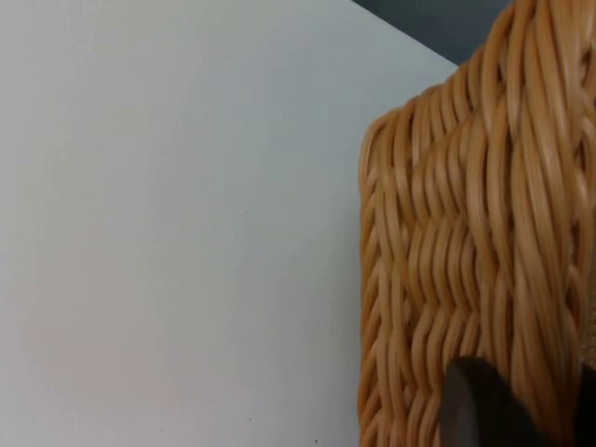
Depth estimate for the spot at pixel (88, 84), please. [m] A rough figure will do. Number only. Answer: 0.22
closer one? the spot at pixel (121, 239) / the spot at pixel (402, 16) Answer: spot at pixel (121, 239)
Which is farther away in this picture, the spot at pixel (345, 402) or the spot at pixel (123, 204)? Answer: spot at pixel (345, 402)
